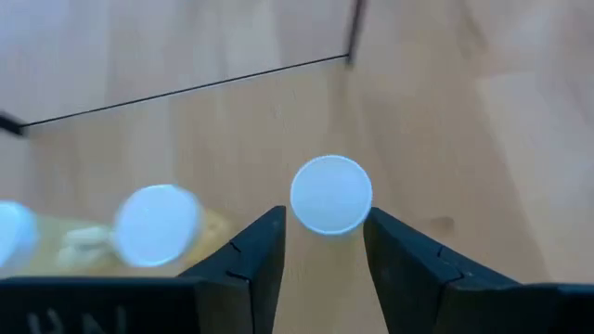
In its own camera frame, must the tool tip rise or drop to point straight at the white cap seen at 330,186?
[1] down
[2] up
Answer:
[2]
